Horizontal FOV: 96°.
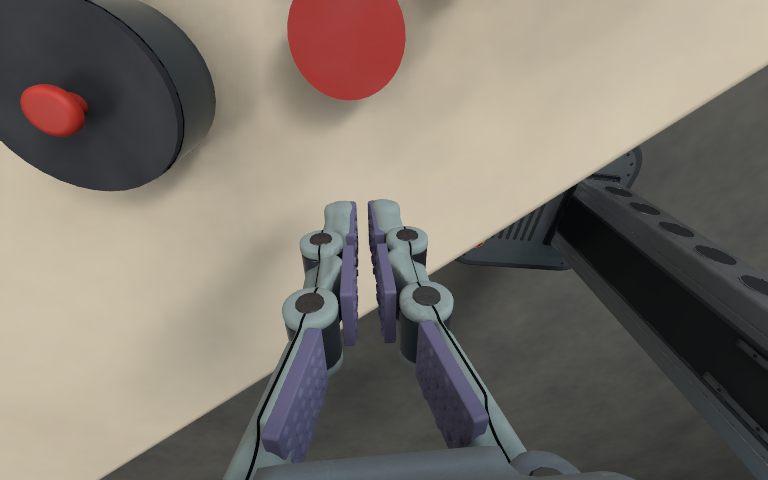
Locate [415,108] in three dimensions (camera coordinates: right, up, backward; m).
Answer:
(0.025, 0.106, -0.280)

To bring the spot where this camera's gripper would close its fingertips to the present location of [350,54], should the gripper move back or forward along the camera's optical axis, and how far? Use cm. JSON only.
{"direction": "forward", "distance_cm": 7.2}

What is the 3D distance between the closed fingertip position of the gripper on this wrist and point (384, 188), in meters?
0.183

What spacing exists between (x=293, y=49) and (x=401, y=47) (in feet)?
0.213

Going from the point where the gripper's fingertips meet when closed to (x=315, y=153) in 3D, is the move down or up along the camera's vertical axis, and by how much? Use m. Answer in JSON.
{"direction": "up", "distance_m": 0.075}

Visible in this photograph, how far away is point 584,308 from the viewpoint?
59.84 inches

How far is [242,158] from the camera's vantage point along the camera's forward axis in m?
0.290

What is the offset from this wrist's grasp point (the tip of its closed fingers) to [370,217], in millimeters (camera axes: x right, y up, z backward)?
(2, 11, -4)

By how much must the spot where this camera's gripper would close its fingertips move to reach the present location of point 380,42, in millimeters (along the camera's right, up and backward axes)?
(6, 121, -70)

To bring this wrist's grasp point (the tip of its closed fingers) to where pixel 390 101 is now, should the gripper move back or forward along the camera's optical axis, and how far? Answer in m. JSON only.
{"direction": "forward", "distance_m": 0.136}

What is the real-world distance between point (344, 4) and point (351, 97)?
0.050 m

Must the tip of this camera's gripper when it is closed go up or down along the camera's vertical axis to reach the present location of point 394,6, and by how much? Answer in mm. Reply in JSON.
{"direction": "up", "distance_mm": 136}

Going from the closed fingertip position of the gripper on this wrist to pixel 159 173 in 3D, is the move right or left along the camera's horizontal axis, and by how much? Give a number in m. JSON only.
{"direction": "left", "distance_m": 0.136}

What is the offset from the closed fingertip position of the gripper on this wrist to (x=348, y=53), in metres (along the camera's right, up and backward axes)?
(-0.014, 0.115, -0.071)

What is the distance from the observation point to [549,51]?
0.871 ft

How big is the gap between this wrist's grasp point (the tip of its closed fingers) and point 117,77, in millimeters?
175

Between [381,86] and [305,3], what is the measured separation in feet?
0.201

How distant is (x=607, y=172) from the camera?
0.889 metres

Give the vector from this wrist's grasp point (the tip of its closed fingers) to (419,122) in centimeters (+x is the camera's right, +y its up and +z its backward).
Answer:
(3.7, 9.9, -14.7)

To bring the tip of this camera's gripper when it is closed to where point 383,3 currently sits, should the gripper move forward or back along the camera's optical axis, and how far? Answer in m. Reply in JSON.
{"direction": "forward", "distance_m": 0.059}
